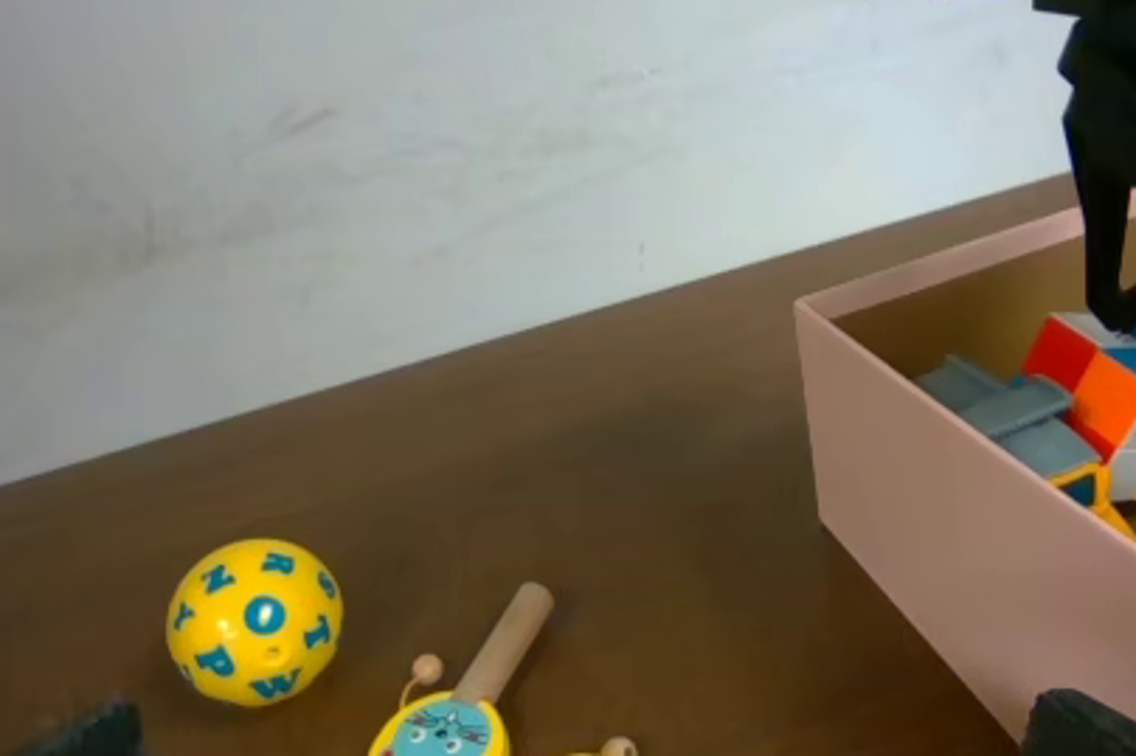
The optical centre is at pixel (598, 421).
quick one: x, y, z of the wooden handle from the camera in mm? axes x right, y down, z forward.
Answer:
-33, 84, 347
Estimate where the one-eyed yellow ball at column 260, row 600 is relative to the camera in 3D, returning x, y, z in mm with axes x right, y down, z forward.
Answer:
-122, 65, 331
